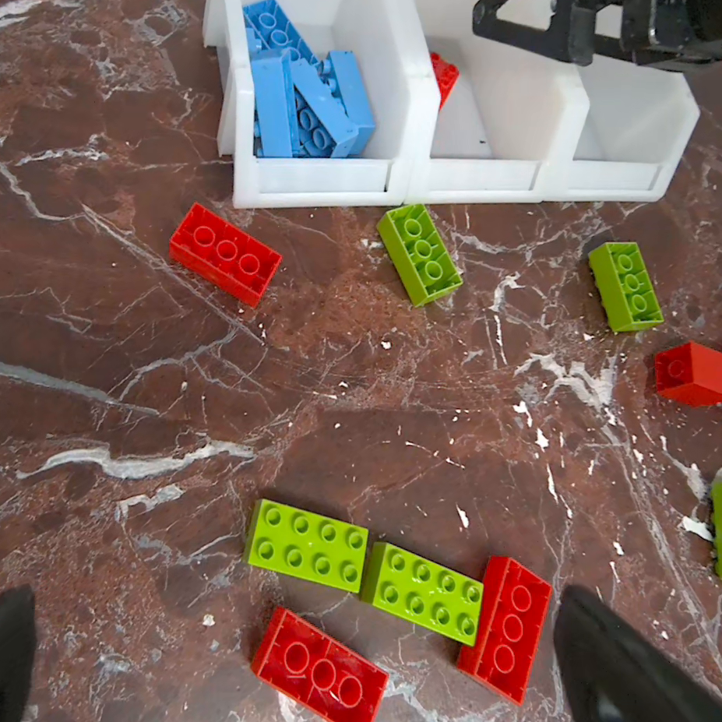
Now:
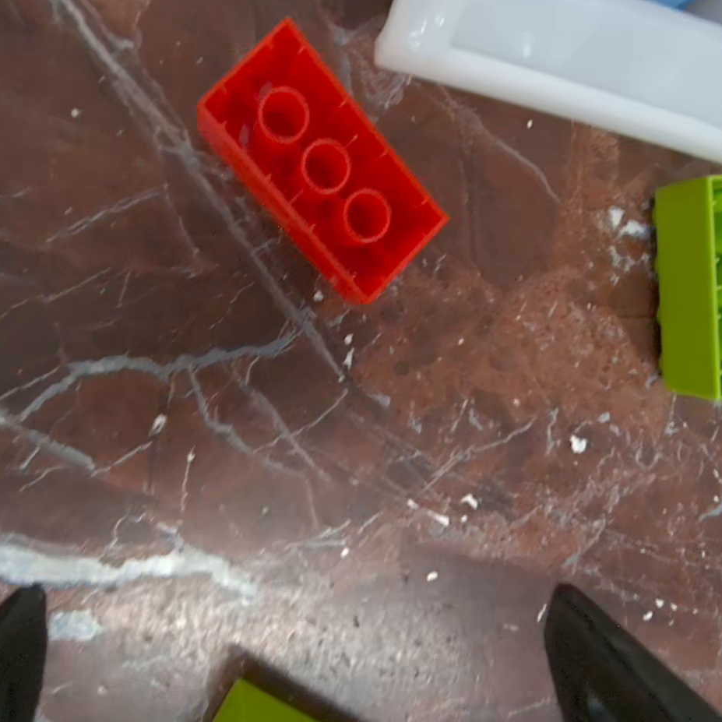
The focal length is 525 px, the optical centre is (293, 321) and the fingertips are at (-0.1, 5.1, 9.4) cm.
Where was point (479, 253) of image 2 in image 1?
[308, 273]
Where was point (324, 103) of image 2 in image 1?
[219, 227]
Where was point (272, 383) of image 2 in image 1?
[231, 354]
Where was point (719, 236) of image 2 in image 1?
[402, 234]
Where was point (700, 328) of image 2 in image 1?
[410, 273]
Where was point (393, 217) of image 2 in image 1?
[260, 261]
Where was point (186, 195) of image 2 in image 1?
[169, 284]
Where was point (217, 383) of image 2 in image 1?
[206, 360]
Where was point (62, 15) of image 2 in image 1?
[99, 228]
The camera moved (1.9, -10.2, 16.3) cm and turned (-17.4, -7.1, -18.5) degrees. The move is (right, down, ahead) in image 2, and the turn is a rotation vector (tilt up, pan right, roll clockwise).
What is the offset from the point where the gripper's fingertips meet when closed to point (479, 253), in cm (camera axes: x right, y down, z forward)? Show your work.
In image 1: (308, 273)
Lens distortion: small
Corrected for the turn = (308, 273) rotated by (17.4, 7.1, 18.5) degrees = (420, 122)
Disparity in y = 122 - 253 = -131 px
Pixels from centre = 122 - 321 = -199 px
Depth = (focal length * move down - pixels from centre * move ahead) / disparity = (525 * (-10.2) - (-199) * 16.3) / (-131) = (-5355 - (-3243.7)) / (-131) = -2111.3 / (-131) = 16.1 cm
Right of the camera = (x - centre x) * depth / focal length = (479 - 293) * 16.1 / 525 = 5.7 cm
Down from the camera = (y - centre y) * depth / focal length = (253 - 321) * 16.1 / 525 = -2.1 cm
Offset = (right, down, depth) - fingertips = (5.7, -2.1, 16.1) - (-0.1, 5.1, 9.4) = (5.8, -7.2, 6.7) cm
Between the fingers? no
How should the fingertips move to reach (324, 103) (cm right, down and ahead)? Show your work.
In image 1: (219, 227)
Lens distortion: small, but non-square pixels can throw off triangulation
Estimated depth ~ 13.6 cm
Right of the camera ~ 0.8 cm
Down from the camera ~ -5.3 cm
Offset = (right, down, depth) - fingertips = (0.8, -5.3, 13.6) - (-0.1, 5.1, 9.4) = (0.9, -10.4, 4.2) cm
Between the fingers? no
